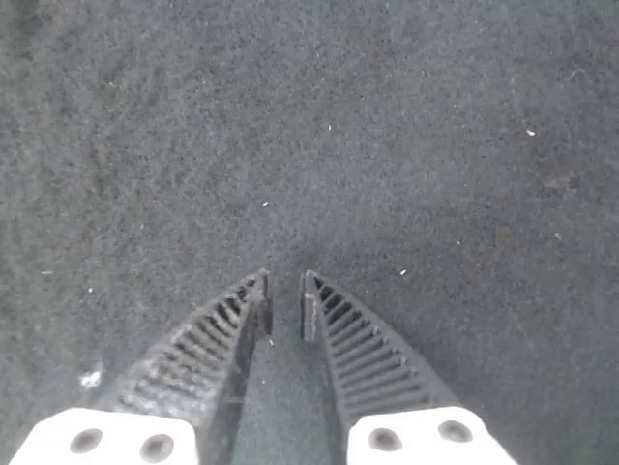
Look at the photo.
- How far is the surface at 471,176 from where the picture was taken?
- 146 mm
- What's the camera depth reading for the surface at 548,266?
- 143 mm
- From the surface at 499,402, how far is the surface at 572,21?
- 128 mm
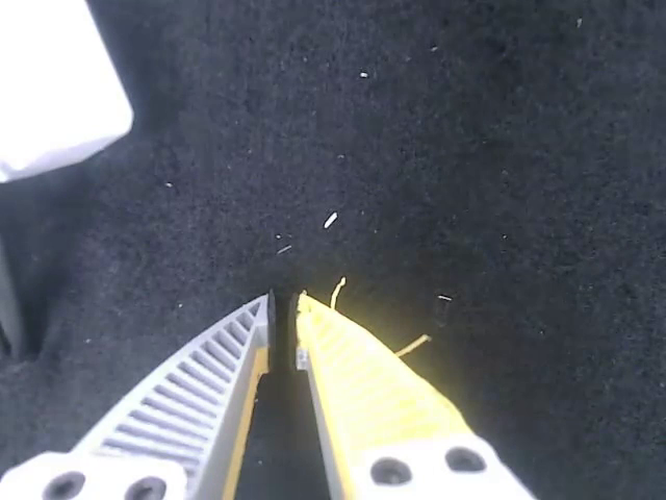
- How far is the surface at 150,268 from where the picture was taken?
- 138 mm
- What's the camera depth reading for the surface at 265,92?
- 137 mm
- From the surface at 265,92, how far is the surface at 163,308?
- 70 mm
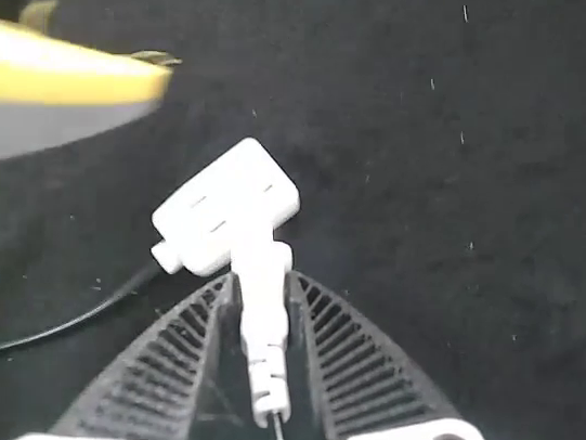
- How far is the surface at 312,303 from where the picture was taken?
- 118 mm
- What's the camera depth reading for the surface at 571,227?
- 192 mm
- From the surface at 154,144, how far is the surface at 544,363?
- 173 mm
